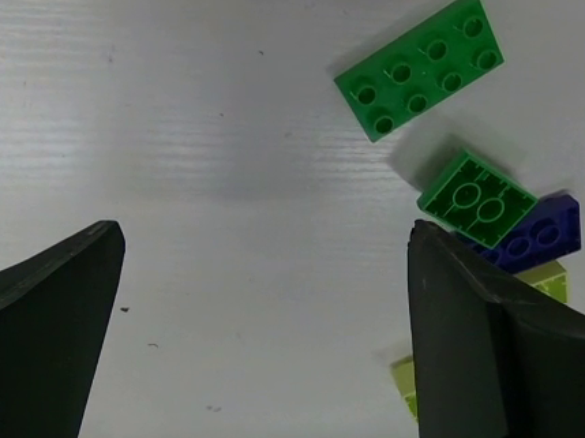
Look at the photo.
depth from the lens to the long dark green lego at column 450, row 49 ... 21 cm
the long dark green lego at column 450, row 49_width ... 3 cm
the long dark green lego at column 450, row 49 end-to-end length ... 6 cm
